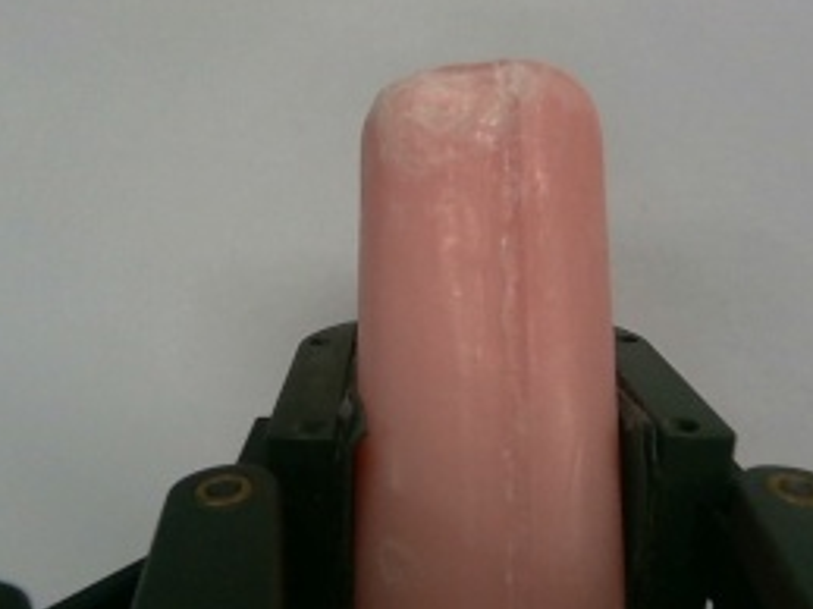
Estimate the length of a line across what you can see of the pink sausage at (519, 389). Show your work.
True size ≈ 2.9 cm
Edges: (359, 389), (613, 389)
Size in the image = 613 - 359 = 254 px
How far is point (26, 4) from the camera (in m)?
0.202
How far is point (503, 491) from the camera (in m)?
0.073
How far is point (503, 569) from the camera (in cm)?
7.2
